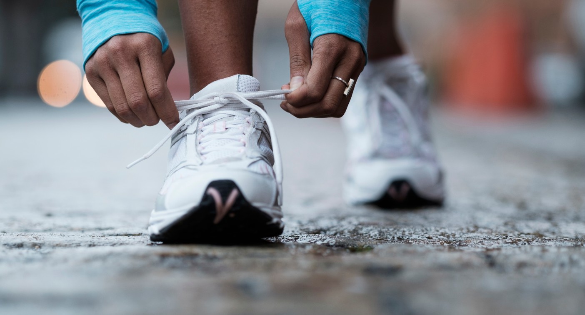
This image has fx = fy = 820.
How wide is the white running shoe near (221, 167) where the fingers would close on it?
About 10.2 cm across.
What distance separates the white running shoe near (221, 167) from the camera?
Around 60.7 cm.
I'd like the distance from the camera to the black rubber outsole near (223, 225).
I'd say 59.0 cm.
